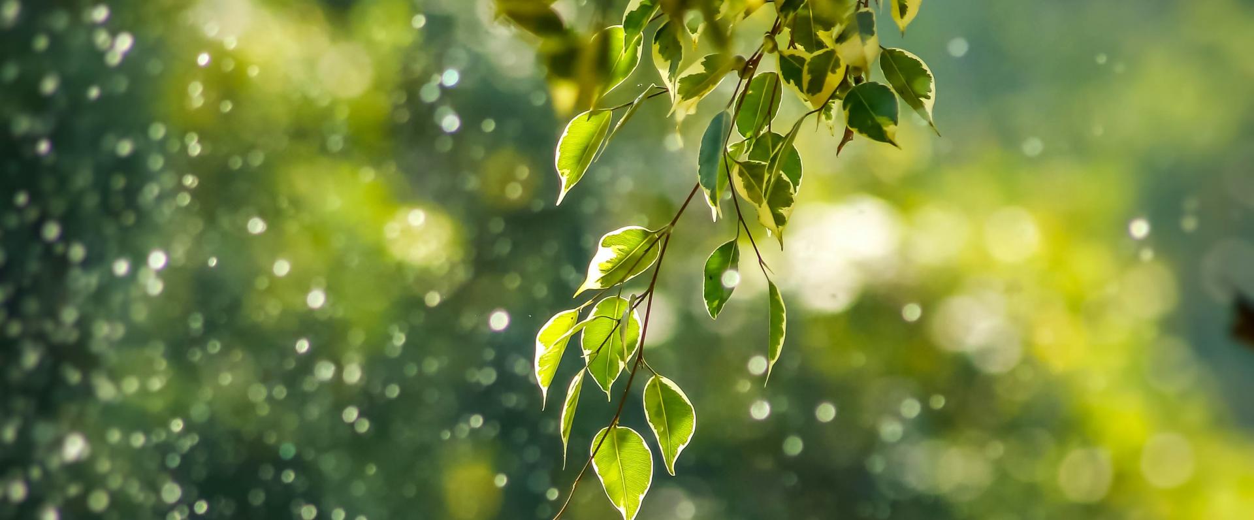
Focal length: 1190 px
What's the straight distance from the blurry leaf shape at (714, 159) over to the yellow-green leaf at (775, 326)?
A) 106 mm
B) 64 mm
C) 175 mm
A

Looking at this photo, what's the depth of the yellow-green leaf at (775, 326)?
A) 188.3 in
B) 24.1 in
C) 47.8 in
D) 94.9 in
B

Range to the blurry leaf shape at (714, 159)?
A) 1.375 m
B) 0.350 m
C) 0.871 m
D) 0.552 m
D

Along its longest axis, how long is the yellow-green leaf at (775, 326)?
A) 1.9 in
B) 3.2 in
A

